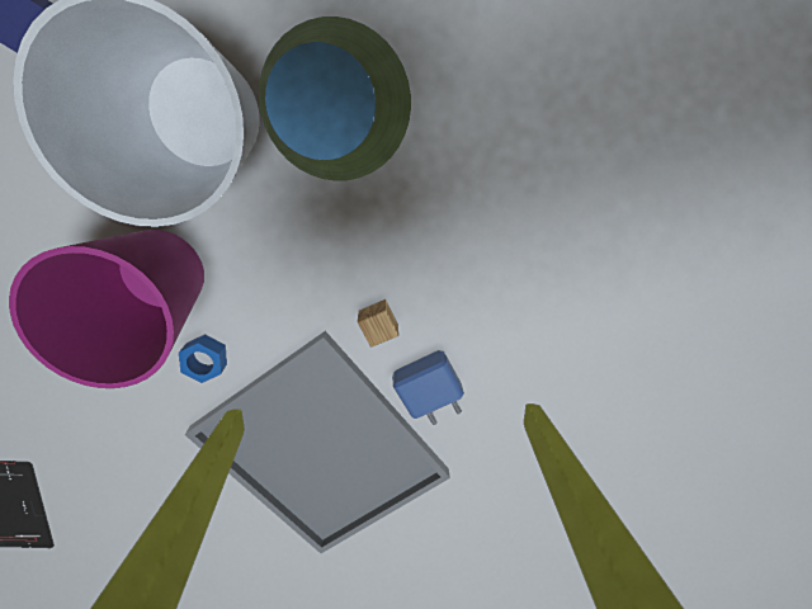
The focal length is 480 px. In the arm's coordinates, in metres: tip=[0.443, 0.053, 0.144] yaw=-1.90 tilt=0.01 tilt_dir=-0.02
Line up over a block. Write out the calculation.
Block: pixel (378, 322)
Spot straight below the gripper: (385, 241)
Gap right in the image ≈ -0.004 m
Gap up in the image ≈ -0.046 m
Image right, in the arm's axes = (cos(yaw), sin(yaw)) = (cos(-1.90), sin(-1.90)) = (-0.323, -0.946)
Image up, in the arm's axes = (-sin(yaw), cos(yaw)) = (0.946, -0.323)
Move = gap right * image right + gap up * image up = -0.004 * (-0.323, -0.946) + (-0.046) * (0.946, -0.323) = (-0.042, 0.019) m
Target = tip + move = (0.443, 0.053) + (-0.042, 0.019) = (0.401, 0.072) m
Distance to move = sqrt((-0.042)^2 + 0.019^2) = 0.046 m
Lined up already (within 0.02 m)? 0.046 >= 0.02, so no
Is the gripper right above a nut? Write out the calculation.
Nut: pixel (198, 367)
Spot straight below the gripper: (385, 241)
Gap right in the image ≈ -0.124 m
Gap up in the image ≈ -0.083 m
Image right, in the arm's axes = (cos(yaw), sin(yaw)) = (cos(-1.90), sin(-1.90)) = (-0.323, -0.946)
Image up, in the arm's axes = (-sin(yaw), cos(yaw)) = (0.946, -0.323)
Move = gap right * image right + gap up * image up = -0.124 * (-0.323, -0.946) + (-0.083) * (0.946, -0.323) = (-0.038, 0.144) m
Target = tip + move = (0.443, 0.053) + (-0.038, 0.144) = (0.405, 0.197) m
Distance to move = sqrt((-0.038)^2 + 0.144^2) = 0.149 m
Lined up (within 0.02 m)? 0.149 >= 0.02, so no
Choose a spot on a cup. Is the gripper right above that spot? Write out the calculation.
Cup: pixel (132, 109)
Spot straight below the gripper: (385, 241)
Gap right in the image ≈ -0.129 m
Gap up in the image ≈ 0.074 m
Image right, in the arm's axes = (cos(yaw), sin(yaw)) = (cos(-1.90), sin(-1.90)) = (-0.323, -0.946)
Image up, in the arm's axes = (-sin(yaw), cos(yaw)) = (0.946, -0.323)
Move = gap right * image right + gap up * image up = -0.129 * (-0.323, -0.946) + 0.074 * (0.946, -0.323) = (0.112, 0.098) m
Target = tip + move = (0.443, 0.053) + (0.112, 0.098) = (0.555, 0.151) m
Distance to move = sqrt(0.112^2 + 0.098^2) = 0.149 m
Lined up (within 0.02 m)? 0.149 >= 0.02, so no
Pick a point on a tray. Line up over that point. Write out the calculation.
Tray: pixel (325, 445)
Spot straight below the gripper: (385, 241)
Gap right in the image ≈ -0.044 m
Gap up in the image ≈ -0.152 m
Image right, in the arm's axes = (cos(yaw), sin(yaw)) = (cos(-1.90), sin(-1.90)) = (-0.323, -0.946)
Image up, in the arm's axes = (-sin(yaw), cos(yaw)) = (0.946, -0.323)
Move = gap right * image right + gap up * image up = -0.044 * (-0.323, -0.946) + (-0.152) * (0.946, -0.323) = (-0.130, 0.091) m
Target = tip + move = (0.443, 0.053) + (-0.130, 0.091) = (0.313, 0.144) m
Distance to move = sqrt((-0.130)^2 + 0.091^2) = 0.159 m
Lined up already (within 0.02 m)? 0.159 >= 0.02, so no
